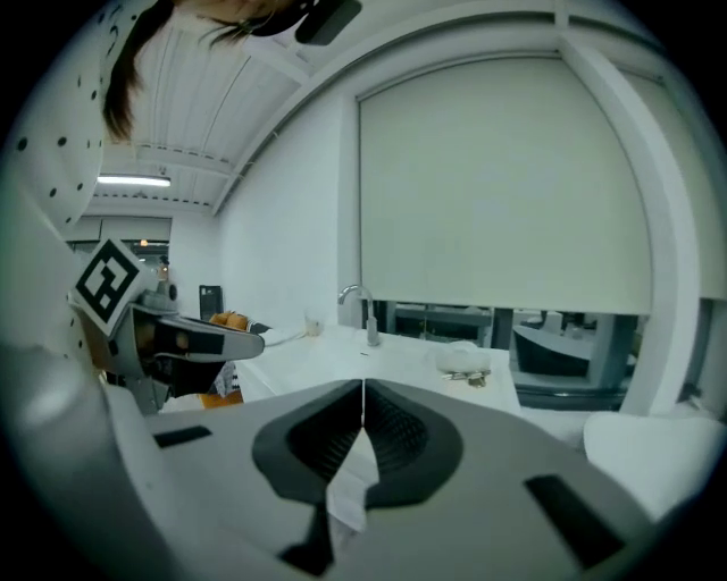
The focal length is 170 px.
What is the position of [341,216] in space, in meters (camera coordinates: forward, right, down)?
(0.892, -0.135, -0.413)

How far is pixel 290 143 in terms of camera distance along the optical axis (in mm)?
1150

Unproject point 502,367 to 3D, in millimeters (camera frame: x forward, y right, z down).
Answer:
(428, 435, 244)

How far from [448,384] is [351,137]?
4.670ft

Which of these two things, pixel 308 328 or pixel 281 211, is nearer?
pixel 308 328

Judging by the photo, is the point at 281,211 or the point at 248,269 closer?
the point at 281,211

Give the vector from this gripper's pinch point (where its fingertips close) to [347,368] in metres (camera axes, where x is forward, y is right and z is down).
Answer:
(0.462, -0.059, 0.223)

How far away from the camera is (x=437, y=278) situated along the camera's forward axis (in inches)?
30.34

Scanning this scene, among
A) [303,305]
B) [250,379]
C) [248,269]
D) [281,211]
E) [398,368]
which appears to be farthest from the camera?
[248,269]

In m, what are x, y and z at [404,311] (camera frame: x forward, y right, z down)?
(1.478, 0.347, 0.187)

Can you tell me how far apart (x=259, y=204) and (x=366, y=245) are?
129.2 centimetres

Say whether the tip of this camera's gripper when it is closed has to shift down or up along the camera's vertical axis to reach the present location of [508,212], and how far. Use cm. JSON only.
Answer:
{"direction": "up", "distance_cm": 38.9}

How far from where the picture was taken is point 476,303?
0.677 meters

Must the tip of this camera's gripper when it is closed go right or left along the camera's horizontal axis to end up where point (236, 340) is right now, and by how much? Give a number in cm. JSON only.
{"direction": "left", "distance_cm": 11.8}

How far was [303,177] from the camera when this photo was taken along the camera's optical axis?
1.022 m

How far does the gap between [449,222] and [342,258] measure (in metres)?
0.572

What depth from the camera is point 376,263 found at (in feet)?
3.138

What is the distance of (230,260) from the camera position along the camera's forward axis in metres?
2.029

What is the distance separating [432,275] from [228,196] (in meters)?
3.398

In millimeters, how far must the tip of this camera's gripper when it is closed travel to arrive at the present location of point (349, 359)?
573

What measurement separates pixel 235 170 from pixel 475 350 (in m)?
3.116

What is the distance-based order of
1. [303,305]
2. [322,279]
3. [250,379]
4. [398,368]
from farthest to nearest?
[303,305] → [322,279] → [398,368] → [250,379]

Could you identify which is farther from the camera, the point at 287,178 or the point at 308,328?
the point at 287,178

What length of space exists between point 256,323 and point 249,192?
154.8 centimetres

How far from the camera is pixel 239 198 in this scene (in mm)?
1865

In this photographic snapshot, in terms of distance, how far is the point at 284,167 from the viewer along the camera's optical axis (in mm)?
1176

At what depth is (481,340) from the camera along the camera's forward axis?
44.24 inches
